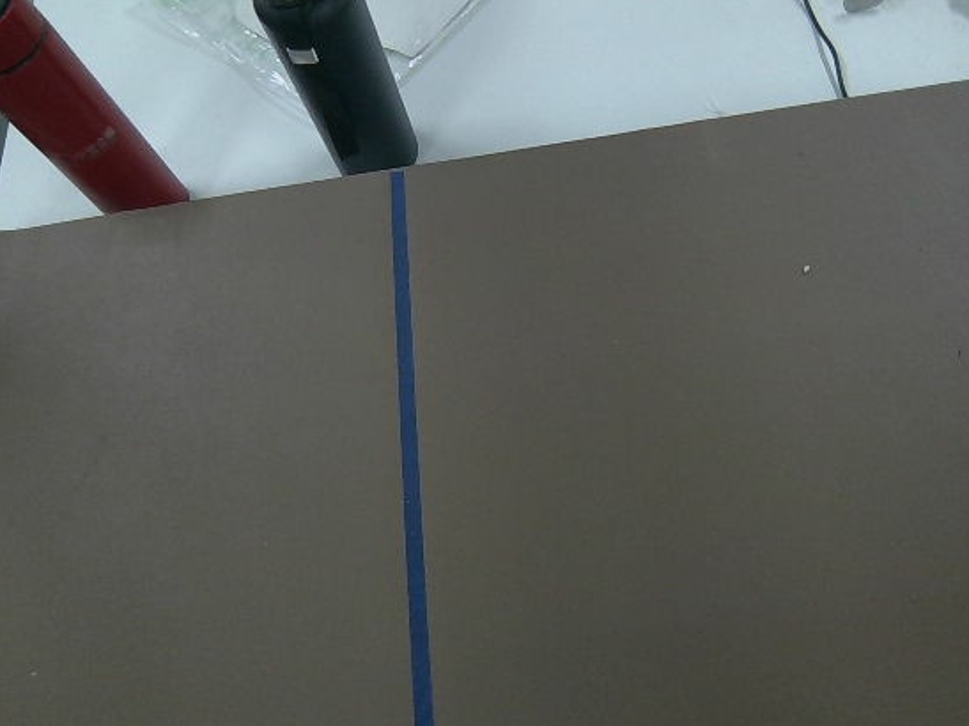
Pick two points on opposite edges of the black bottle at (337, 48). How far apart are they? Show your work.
Real size ~ 6.7 cm
Endpoints: (286, 68), (377, 33)
Size in the image = sqrt((377 - 286)**2 + (68 - 33)**2) = 97 px
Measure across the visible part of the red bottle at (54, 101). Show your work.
Real size ~ 6.1 cm
Endpoints: (20, 130), (90, 73)
Size in the image = sqrt((90 - 20)**2 + (130 - 73)**2) = 90 px
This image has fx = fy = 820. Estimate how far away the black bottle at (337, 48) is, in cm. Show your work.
Depth = focal length * real size / size in the image = 820 * 6.7 / 97 = 56.6 cm
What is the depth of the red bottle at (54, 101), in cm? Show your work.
Depth = focal length * real size / size in the image = 820 * 6.1 / 90 = 55.6 cm
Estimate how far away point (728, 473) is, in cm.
45.5
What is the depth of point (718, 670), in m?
0.42
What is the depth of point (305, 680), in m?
0.44
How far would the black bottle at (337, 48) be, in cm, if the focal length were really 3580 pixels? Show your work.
Depth = focal length * real size / size in the image = 3580 * 6.7 / 97 = 247.3 cm
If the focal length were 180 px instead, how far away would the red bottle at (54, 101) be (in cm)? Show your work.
Depth = focal length * real size / size in the image = 180 * 6.1 / 90 = 12.2 cm
